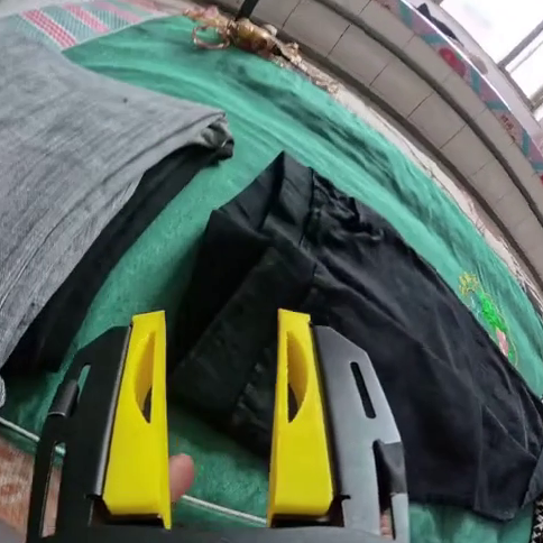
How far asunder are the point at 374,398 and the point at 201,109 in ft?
1.122

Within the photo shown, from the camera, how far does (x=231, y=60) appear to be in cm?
53.4

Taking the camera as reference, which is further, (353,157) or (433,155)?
(433,155)

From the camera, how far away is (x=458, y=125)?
1.317 meters

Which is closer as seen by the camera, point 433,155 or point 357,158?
point 357,158

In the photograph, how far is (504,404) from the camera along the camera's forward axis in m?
0.463

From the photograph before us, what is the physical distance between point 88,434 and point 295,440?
0.053m

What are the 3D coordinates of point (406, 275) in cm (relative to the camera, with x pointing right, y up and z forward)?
(18.5, -0.1, 41.8)

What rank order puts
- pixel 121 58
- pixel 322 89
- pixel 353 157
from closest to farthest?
pixel 121 58, pixel 353 157, pixel 322 89

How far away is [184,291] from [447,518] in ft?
1.350

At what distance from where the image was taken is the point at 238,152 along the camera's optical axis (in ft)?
1.294

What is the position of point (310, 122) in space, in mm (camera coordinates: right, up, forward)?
(76, 275, 560)

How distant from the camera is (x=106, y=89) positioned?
284 mm

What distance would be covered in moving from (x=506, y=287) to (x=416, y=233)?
1.523 feet

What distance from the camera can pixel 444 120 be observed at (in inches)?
52.34

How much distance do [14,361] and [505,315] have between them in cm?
95.6

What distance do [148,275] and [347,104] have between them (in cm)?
73.4

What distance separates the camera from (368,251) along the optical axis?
38.6cm

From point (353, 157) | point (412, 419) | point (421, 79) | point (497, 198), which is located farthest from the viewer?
point (497, 198)

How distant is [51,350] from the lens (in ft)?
0.506

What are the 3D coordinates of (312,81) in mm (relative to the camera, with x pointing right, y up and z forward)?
(107, 449, 686)

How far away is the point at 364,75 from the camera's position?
129.9 cm

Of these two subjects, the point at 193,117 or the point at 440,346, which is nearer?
the point at 193,117
